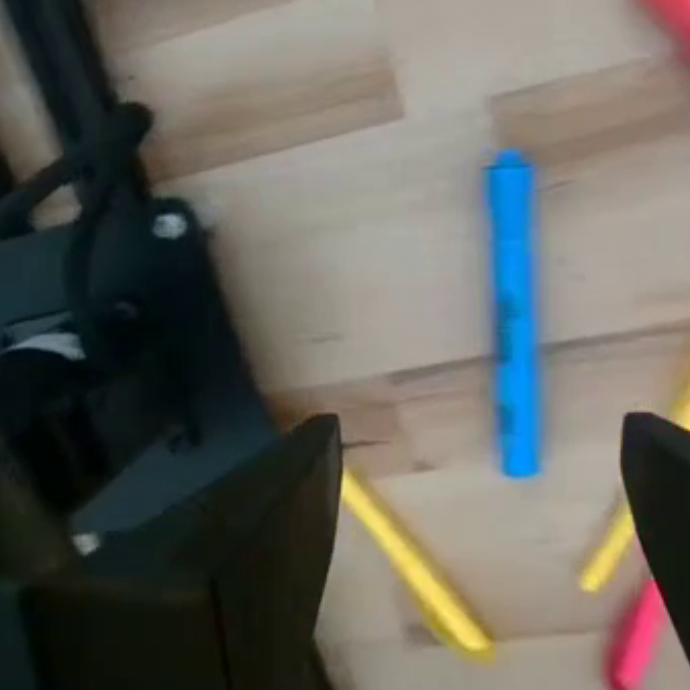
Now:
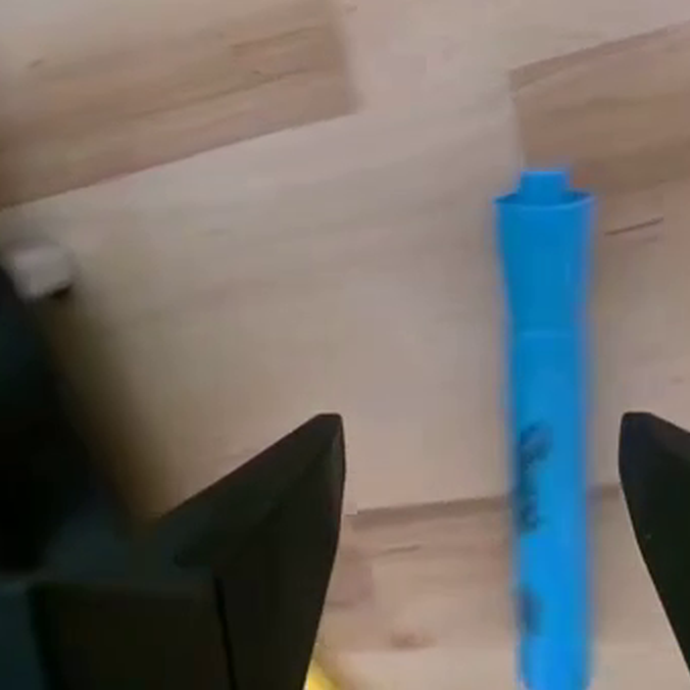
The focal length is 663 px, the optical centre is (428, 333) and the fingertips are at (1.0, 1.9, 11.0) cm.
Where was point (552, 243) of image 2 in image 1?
[515, 192]
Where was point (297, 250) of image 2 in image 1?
[364, 200]
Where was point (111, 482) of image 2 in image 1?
[242, 360]
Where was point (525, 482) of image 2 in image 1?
[502, 337]
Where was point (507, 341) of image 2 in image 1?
[492, 251]
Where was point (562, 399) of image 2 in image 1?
[522, 283]
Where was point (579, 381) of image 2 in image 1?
[532, 273]
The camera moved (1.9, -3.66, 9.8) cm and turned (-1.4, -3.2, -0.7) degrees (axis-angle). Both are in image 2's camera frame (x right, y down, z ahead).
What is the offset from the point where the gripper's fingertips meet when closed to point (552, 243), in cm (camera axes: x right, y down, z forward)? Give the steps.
Same point in image 1: (515, 192)
Lens distortion: small
Corrected for the turn = (515, 192) rotated by (1.4, 3.2, 0.7) degrees = (555, 175)
Shift in y = 175 − 243 = -68 px
Pixels from centre = 175 − 333 = -158 px
Depth = (focal length × move down − pixels from centre × move ahead) / shift = (663 × (-3.66) − (-158) × 9.8) / (-68) = (-2426.58 − (-1548.4)) / (-68) = -878.18 / (-68) = 12.9 cm
Right of the camera = (x − centre x) × depth / focal length = (552 − 428) × 12.9 / 663 = 2.4 cm
Down from the camera = (y − centre y) × depth / focal length = (243 − 333) × 12.9 / 663 = -1.8 cm
From the fingertips = (right, down, depth) − fingertips = (2.4, -1.8, 12.9) − (1.0, 1.9, 11.0) = (1.4, -3.7, 1.9) cm
Is that point where the fingertips would close? no
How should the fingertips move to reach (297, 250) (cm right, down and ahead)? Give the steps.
Same point in image 1: (364, 200)
Lens distortion: small
Corrected for the turn = (364, 200) rotated by (1.4, 3.2, 0.7) degrees = (403, 183)
Shift in x = 403 − 297 = 106 px
Pixels from centre = 403 − 428 = -25 px
Depth = (focal length × move right − pixels from centre × move ahead) / shift = (663 × 1.9 − (-25) × 9.8) / 106 = (1259.7 − (-245)) / 106 = 1504.7 / 106 = 14.2 cm
Right of the camera = (x − centre x) × depth / focal length = (297 − 428) × 14.2 / 663 = -2.8 cm
Down from the camera = (y − centre y) × depth / focal length = (250 − 333) × 14.2 / 663 = -1.8 cm
From the fingertips = (right, down, depth) − fingertips = (-2.8, -1.8, 14.2) − (1.0, 1.9, 11.0) = (-3.8, -3.7, 3.2) cm
Is that point where the fingertips would close? no
